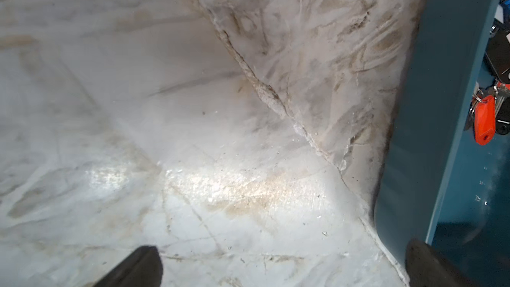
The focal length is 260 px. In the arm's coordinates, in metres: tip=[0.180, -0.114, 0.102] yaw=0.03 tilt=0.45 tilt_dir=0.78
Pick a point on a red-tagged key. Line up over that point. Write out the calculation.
Red-tagged key: at (485, 107)
Where the gripper would land: (241, 166)
Gap right in the picture ~ 0.216 m
Gap up in the picture ~ 0.029 m
Picture right, in the arm's axes = (cos(yaw), sin(yaw)) = (cos(0.03), sin(0.03)) = (1.000, 0.030)
Picture up, in the arm's axes = (-sin(yaw), cos(yaw)) = (-0.030, 1.000)
Move = gap right * picture right + gap up * picture up = 0.216 * (1.000, 0.030) + 0.029 * (-0.030, 1.000) = (0.215, 0.035) m
Target = tip + move = (0.180, -0.114) + (0.215, 0.035) = (0.395, -0.079) m
Length of the move = sqrt(0.215**2 + 0.035**2) = 0.218 m
Already lined up (within 0.02 m)? 0.218 >= 0.02, so no
